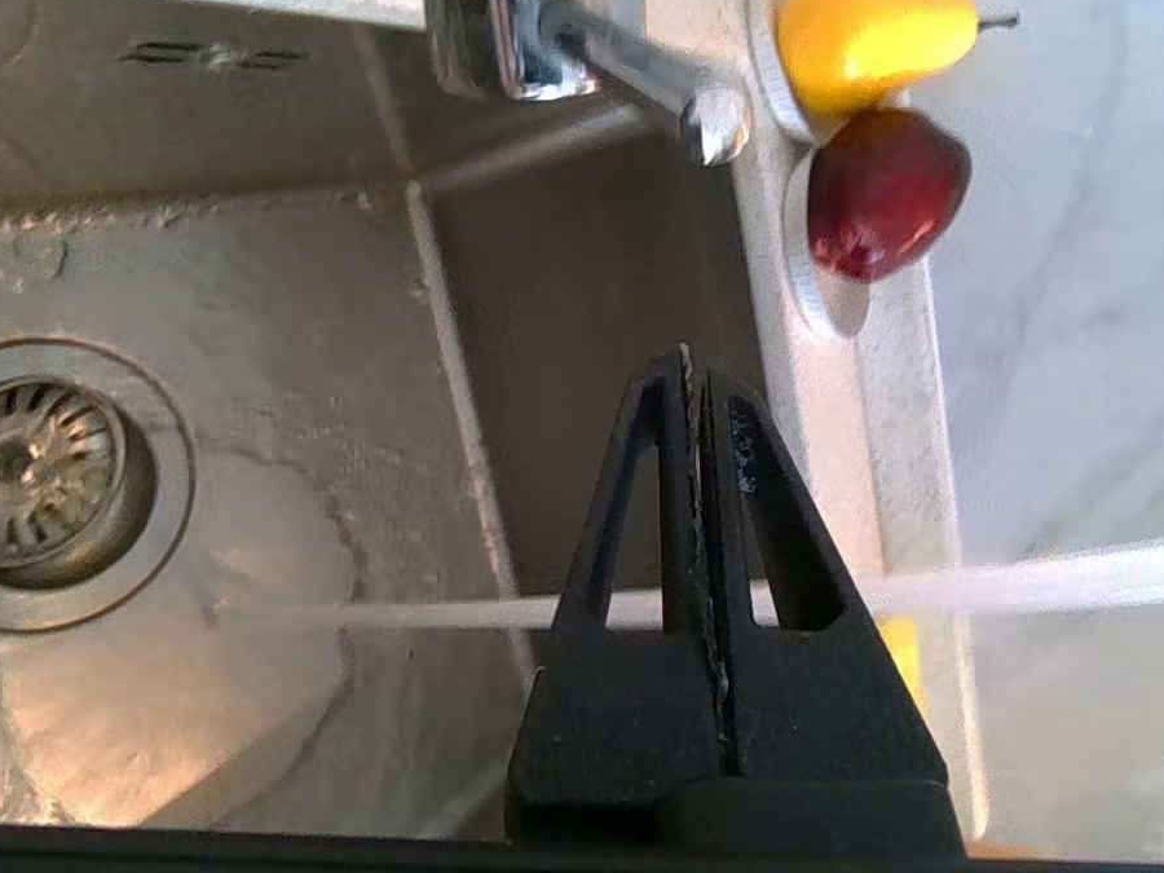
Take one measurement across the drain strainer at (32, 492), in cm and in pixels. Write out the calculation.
Actual size: about 11.6 cm
Endpoints: (32, 342), (32, 629)
Apparent size = 629 - 342 = 287 px
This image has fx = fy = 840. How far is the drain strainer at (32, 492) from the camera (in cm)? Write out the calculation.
Distance = focal length * actual size / apparent size = 840 * 11.6 / 287 = 34.0 cm
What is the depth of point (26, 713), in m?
0.322
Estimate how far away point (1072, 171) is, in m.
0.459
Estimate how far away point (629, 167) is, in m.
0.448
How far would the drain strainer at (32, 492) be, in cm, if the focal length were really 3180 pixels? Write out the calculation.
Distance = focal length * actual size / apparent size = 3180 * 11.6 / 287 = 128.5 cm
